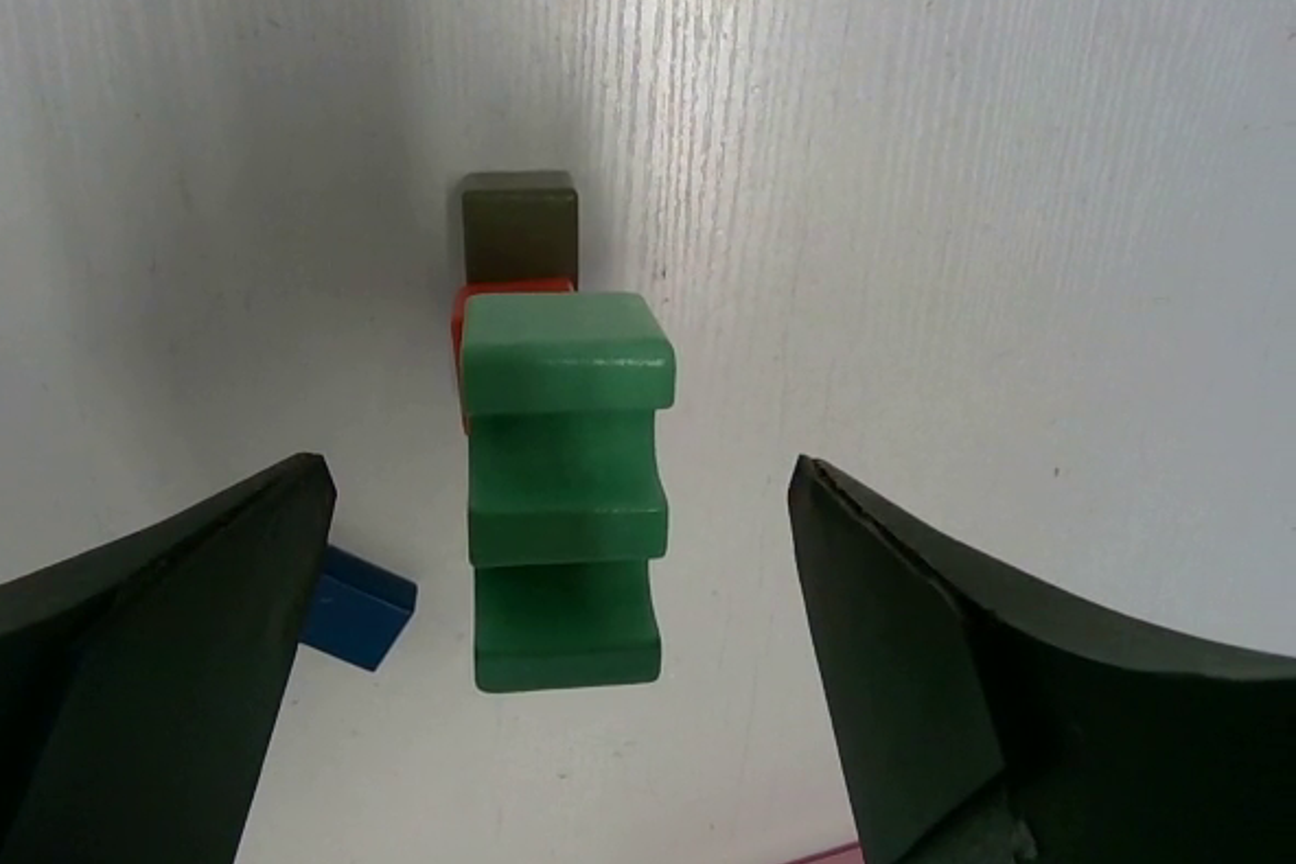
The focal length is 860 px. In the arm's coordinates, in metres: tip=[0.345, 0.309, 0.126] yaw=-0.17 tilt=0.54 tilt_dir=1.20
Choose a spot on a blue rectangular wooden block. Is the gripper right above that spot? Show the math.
Blue rectangular wooden block: pixel (364, 604)
Where the gripper would land: (559, 473)
Gap right in the image ~ -0.055 m
Gap up in the image ~ -0.097 m
Image right, in the arm's axes = (cos(yaw), sin(yaw)) = (cos(-0.17), sin(-0.17)) = (0.986, -0.169)
Image up, in the arm's axes = (-sin(yaw), cos(yaw)) = (0.169, 0.986)
Move = gap right * image right + gap up * image up = -0.055 * (0.986, -0.169) + (-0.097) * (0.169, 0.986) = (-0.071, -0.086) m
New position = tip + move = (0.345, 0.309) + (-0.071, -0.086) = (0.274, 0.223) m
Distance to move = sqrt((-0.071)**2 + (-0.086)**2) = 0.112 m
Lined up (within 0.02 m)? 0.112 >= 0.02, so no
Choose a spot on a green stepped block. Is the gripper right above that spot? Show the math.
Green stepped block: pixel (568, 375)
Where the gripper would land: (559, 473)
Gap right in the image ~ 0.001 m
Gap up in the image ~ 0.025 m
Image right, in the arm's axes = (cos(yaw), sin(yaw)) = (cos(-0.17), sin(-0.17)) = (0.986, -0.169)
Image up, in the arm's axes = (-sin(yaw), cos(yaw)) = (0.169, 0.986)
Move = gap right * image right + gap up * image up = 0.001 * (0.986, -0.169) + 0.025 * (0.169, 0.986) = (0.005, 0.024) m
New position = tip + move = (0.345, 0.309) + (0.005, 0.024) = (0.350, 0.333) m
Distance to move = sqrt(0.005**2 + 0.024**2) = 0.025 m
Lined up (within 0.02 m)? 0.025 >= 0.02, so no
